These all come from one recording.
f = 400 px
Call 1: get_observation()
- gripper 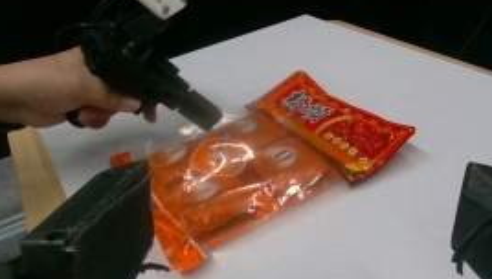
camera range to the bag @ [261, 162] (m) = 0.375
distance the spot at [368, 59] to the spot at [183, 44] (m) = 0.906
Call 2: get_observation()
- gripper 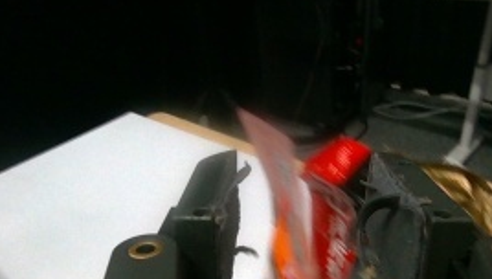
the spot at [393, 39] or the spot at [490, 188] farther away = spot at [393, 39]
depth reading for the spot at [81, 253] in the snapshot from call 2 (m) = 0.494
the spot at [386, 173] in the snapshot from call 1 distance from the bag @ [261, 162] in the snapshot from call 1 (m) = 0.117
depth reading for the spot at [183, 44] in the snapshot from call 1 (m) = 1.368
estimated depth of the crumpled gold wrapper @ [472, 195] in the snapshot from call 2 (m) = 0.253
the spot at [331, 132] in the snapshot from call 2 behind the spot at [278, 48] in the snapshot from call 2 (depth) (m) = 0.282
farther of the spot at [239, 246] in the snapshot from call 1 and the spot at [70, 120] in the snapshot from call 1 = spot at [70, 120] in the snapshot from call 1
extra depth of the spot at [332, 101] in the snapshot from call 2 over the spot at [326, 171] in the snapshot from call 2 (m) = 1.593
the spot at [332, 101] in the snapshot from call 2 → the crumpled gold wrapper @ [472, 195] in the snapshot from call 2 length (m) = 1.630
